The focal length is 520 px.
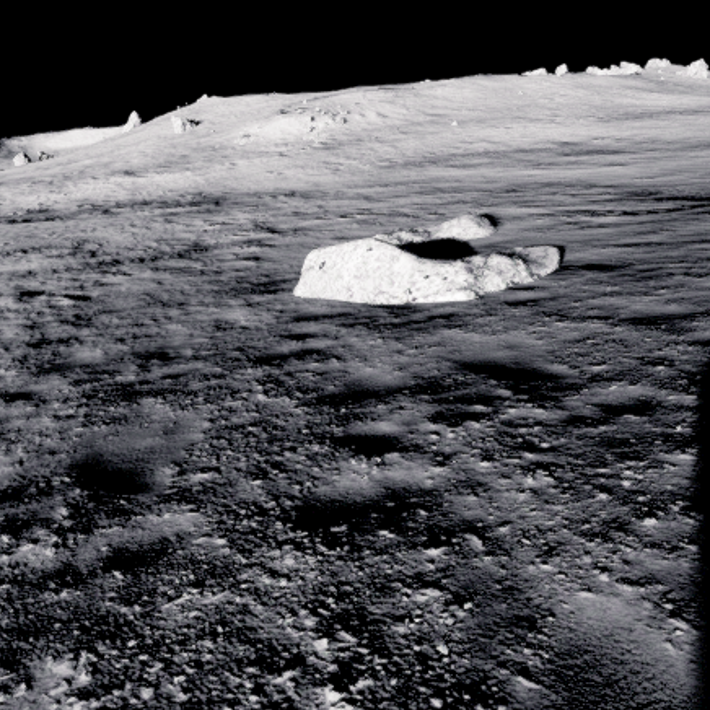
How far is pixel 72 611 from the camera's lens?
3.33 metres

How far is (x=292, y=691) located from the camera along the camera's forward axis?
2505 mm

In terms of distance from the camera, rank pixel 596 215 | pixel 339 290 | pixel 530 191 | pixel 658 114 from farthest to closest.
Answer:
1. pixel 658 114
2. pixel 530 191
3. pixel 596 215
4. pixel 339 290

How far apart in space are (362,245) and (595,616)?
8753 mm

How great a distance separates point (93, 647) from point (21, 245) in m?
26.0

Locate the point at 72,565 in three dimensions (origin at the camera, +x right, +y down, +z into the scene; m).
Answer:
(-1.96, 1.46, 3.78)

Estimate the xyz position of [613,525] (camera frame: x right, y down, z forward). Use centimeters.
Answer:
(159, 104, 314)

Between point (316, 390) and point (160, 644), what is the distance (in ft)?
11.5

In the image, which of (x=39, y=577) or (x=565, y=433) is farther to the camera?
(x=565, y=433)

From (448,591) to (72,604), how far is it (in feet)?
7.68

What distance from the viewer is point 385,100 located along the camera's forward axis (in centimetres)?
6238

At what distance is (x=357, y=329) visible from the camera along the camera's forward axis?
8.40 metres

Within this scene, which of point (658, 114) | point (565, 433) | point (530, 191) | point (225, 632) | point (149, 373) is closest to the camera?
point (225, 632)

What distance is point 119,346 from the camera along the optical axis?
9.77 metres

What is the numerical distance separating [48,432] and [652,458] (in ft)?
20.5

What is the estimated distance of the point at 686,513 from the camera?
311 cm

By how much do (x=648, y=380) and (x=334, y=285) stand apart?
6.90 meters

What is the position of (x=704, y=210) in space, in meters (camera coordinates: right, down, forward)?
(10.41, -4.30, 14.86)

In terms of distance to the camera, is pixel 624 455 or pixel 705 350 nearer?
pixel 624 455

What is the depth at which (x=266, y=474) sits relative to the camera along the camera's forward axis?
451cm

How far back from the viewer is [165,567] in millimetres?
3577

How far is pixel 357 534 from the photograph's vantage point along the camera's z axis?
3.52m

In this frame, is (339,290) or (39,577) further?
(339,290)
